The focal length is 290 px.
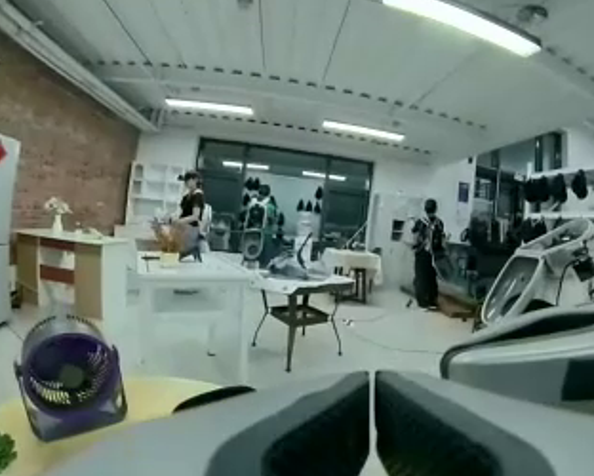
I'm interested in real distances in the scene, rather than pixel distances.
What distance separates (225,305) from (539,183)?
2.931 m

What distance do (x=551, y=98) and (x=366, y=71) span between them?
219.6 centimetres

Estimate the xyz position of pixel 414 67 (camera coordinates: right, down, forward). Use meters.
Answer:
(1.169, -1.842, 2.603)

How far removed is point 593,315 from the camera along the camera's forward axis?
10.0 cm

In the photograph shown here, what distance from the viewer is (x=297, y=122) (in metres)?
4.604

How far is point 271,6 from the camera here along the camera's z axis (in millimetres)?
2116

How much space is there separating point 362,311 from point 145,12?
4.090 m

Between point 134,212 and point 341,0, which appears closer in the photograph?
point 341,0

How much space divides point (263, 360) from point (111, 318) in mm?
1605

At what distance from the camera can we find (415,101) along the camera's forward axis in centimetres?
336.1

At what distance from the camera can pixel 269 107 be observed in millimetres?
4315

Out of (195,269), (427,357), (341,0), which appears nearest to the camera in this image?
(195,269)

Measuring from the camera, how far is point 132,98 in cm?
434.8

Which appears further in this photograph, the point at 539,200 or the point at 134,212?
the point at 134,212

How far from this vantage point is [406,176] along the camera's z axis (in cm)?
460.3

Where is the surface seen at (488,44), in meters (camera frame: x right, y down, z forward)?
(1.599, -1.753, 1.868)

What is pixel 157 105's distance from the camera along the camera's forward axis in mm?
4680

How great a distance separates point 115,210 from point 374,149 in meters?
4.495

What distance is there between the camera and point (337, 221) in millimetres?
4707

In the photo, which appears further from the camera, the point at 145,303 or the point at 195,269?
the point at 195,269

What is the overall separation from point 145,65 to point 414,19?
329.3 cm

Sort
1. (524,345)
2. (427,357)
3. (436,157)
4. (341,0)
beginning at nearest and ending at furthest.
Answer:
(524,345)
(341,0)
(427,357)
(436,157)

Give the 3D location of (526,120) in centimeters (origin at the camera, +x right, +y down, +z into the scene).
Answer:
(303.2, -164.0, 292.2)
